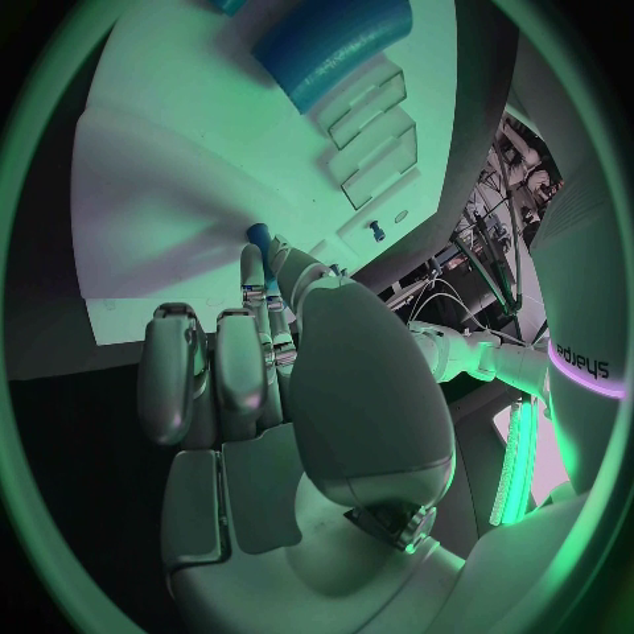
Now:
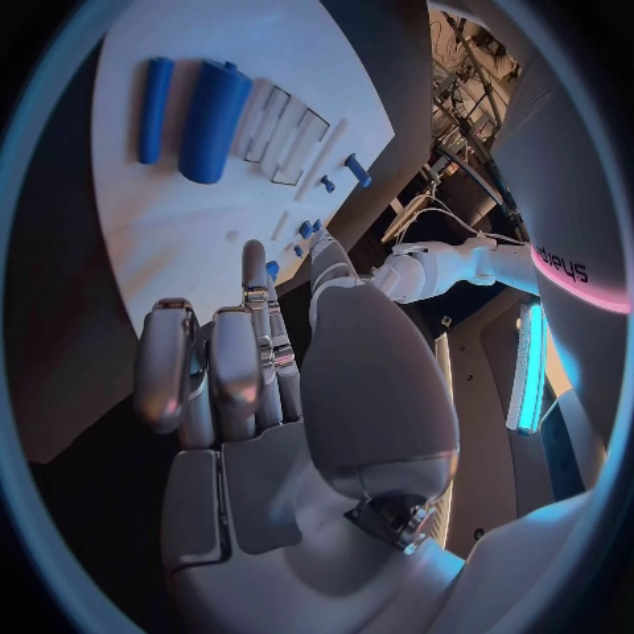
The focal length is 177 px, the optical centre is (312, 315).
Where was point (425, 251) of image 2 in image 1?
[440, 335]
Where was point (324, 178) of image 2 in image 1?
[374, 224]
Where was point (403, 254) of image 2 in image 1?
[419, 331]
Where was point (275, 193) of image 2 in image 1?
[325, 210]
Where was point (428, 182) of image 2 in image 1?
[428, 271]
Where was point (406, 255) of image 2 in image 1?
[422, 333]
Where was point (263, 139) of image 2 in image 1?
[357, 123]
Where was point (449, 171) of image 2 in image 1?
[450, 265]
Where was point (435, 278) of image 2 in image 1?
[445, 363]
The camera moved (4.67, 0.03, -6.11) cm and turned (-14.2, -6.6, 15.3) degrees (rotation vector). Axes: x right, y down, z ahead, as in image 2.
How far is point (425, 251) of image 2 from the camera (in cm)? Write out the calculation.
Match in image 1: (440, 335)
Lens distortion: too large to triangulate
Depth by eye ≈ 34.1 cm
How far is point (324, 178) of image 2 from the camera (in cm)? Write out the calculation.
Match in image 1: (374, 224)
Lens distortion: too large to triangulate
Depth by eye ≈ 22.4 cm
